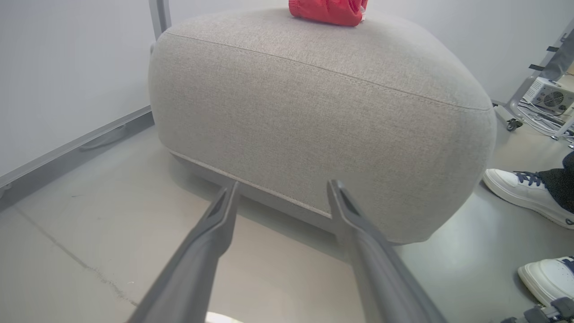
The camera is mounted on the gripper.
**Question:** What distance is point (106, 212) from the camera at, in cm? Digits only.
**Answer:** 42.4

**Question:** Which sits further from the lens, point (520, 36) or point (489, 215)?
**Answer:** point (520, 36)

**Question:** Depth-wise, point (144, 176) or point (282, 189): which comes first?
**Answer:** point (282, 189)

